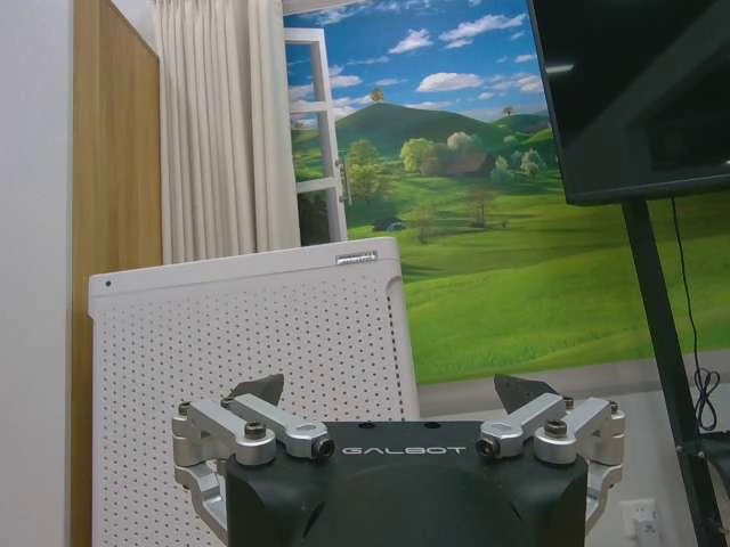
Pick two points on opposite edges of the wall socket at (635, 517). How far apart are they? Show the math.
True span ≈ 8.0 cm
Edge pixels: (623, 520), (657, 514)
Apparent span = √((657 - 623)² + (520 - 514)²) = 35 px
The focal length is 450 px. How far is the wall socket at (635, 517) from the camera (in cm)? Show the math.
Depth = focal length · true span / apparent span = 450 · 8.0 / 35 = 102.9 cm
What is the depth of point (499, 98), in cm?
133.2
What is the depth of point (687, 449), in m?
0.99
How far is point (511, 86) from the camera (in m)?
1.33
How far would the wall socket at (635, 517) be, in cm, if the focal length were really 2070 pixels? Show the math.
Depth = focal length · true span / apparent span = 2070 · 8.0 / 35 = 473.1 cm
